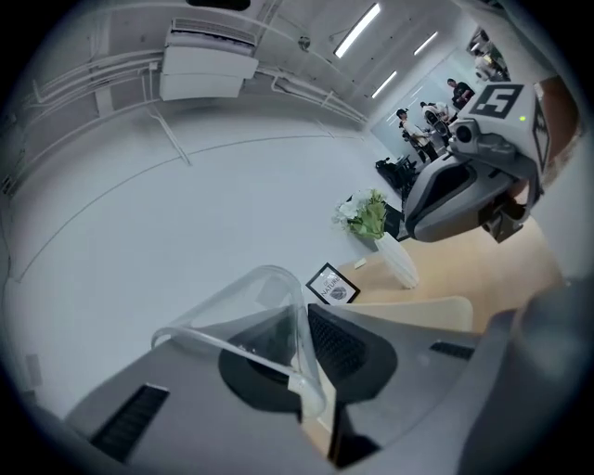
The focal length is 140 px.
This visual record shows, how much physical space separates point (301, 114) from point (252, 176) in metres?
2.107

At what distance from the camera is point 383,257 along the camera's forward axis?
14.42 inches

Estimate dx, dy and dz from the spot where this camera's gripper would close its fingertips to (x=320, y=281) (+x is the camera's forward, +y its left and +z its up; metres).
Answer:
(0.512, -0.096, -0.155)

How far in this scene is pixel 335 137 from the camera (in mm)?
2324

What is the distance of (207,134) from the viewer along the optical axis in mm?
949

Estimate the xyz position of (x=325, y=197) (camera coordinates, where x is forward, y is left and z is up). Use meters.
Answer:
(1.340, -0.270, 0.390)

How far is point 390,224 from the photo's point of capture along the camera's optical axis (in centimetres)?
105.5

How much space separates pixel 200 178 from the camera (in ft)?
2.600

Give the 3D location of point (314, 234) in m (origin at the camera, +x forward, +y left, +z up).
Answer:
(1.075, -0.125, 0.017)

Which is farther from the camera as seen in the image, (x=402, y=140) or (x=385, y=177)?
(x=402, y=140)

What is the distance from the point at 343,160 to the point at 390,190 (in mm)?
1526

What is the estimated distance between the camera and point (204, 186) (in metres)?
0.790

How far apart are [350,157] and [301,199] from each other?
1.785 m

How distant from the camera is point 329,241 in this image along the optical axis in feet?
3.699

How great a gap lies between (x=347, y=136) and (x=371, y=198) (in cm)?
345.6

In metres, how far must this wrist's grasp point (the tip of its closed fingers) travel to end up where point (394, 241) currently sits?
0.359

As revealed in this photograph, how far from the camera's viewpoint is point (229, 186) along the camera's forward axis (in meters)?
0.882

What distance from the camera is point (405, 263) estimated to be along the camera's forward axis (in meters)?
0.335

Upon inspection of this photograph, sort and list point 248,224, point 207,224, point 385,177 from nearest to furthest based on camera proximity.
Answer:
point 207,224
point 248,224
point 385,177

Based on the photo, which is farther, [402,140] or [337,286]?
[402,140]

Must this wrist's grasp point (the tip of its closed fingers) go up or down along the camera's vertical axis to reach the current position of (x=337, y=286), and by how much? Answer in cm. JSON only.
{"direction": "down", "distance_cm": 17.1}

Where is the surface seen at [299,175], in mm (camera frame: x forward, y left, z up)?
(1281, -13, 585)

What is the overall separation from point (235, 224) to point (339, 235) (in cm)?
85.3

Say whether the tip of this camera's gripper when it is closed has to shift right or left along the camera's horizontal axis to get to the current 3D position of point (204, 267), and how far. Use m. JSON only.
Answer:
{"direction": "left", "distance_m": 0.487}

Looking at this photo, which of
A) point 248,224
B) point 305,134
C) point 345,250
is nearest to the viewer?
point 248,224

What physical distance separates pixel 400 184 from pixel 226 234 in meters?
3.399

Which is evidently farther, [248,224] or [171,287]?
[248,224]
